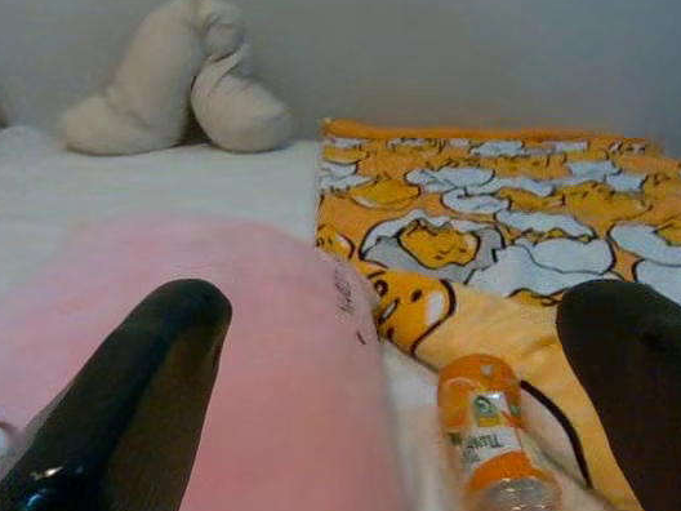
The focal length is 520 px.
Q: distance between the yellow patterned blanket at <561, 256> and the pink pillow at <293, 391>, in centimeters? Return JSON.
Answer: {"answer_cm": 48.8}
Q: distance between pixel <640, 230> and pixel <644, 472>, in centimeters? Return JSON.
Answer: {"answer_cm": 71.5}
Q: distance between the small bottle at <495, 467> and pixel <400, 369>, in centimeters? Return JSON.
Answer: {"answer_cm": 14.6}
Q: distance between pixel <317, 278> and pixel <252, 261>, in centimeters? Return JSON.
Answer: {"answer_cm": 4.2}
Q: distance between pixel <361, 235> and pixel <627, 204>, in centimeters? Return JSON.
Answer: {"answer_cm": 43.1}
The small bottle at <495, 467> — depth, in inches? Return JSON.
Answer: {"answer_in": 11.2}
